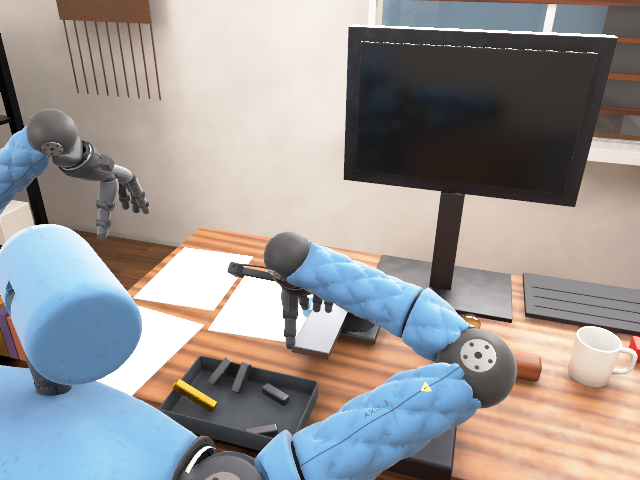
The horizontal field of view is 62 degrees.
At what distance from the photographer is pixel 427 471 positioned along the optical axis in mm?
864

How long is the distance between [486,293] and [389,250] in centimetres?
137.7

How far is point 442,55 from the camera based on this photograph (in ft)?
3.700

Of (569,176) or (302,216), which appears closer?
(569,176)

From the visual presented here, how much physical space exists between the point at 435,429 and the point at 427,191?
203.0 cm

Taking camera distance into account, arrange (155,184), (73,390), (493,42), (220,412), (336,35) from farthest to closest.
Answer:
(155,184) → (336,35) → (493,42) → (220,412) → (73,390)

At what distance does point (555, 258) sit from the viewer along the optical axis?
249.3 cm

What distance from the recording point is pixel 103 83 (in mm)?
2796

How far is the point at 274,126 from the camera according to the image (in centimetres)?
261.7

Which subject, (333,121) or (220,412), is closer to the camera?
(220,412)

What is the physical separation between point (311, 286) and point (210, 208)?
2.320m

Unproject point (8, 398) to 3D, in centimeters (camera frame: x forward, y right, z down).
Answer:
(61.9, -36.5, 18.6)

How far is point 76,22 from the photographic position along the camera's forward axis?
8.806ft

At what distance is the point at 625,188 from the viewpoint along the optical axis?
2265 mm

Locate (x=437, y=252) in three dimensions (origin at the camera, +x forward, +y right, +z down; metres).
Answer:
(1.334, 0.297, 0.032)

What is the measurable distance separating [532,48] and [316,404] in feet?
2.745

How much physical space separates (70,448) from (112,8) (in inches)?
94.56

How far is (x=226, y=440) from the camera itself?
3.089ft

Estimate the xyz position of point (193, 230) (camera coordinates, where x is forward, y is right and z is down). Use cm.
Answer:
(305.5, -73.1, -5.5)

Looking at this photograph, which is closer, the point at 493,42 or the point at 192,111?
the point at 493,42

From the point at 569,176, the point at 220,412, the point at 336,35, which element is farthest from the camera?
the point at 336,35

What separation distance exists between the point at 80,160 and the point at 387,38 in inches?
26.89

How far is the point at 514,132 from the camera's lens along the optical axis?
1154 mm
